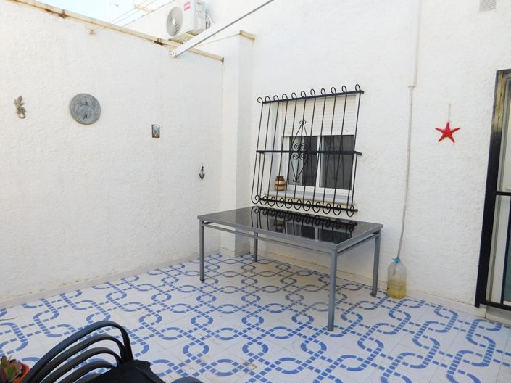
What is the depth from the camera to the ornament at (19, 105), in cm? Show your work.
Edges: (18, 96), (23, 119)
Actual size parallel to the image plane ≈ 20.4 cm
Size in pixels = √((23 − 18)² + (119 − 96)²) = 24 px
Focal length ≈ 340 px
Distance from the camera = focal length × actual size / size in pixels = 340 × 20.4 / 24 = 289.0 cm
